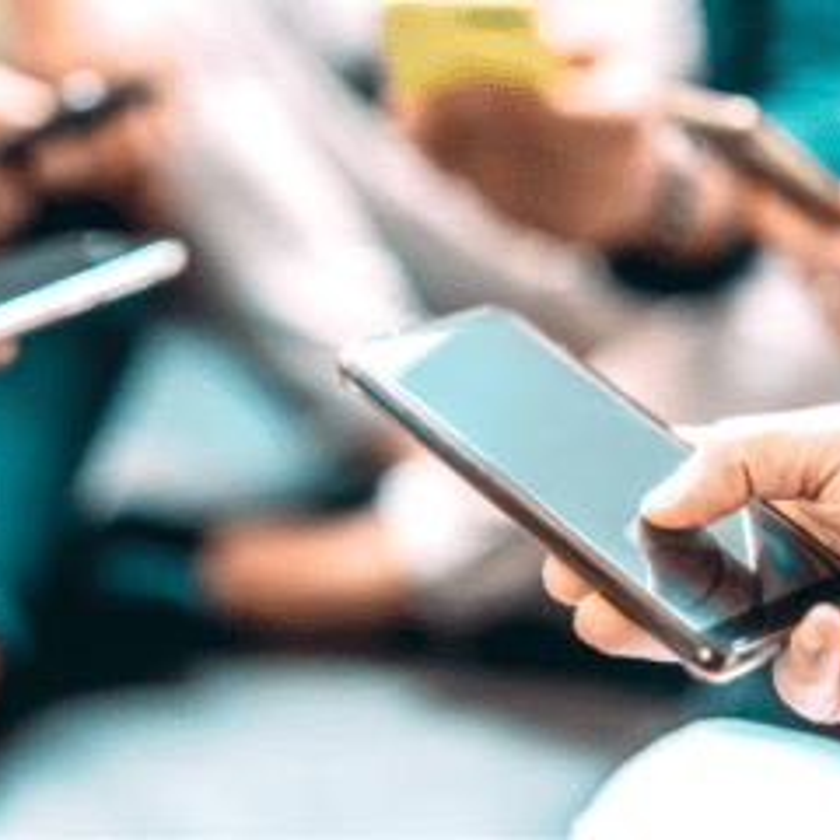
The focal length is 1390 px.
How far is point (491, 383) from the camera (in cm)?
35.2
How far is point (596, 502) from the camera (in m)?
0.326
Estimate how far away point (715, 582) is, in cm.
31.7
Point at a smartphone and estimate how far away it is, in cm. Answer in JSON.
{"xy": [600, 484], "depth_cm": 33.1}
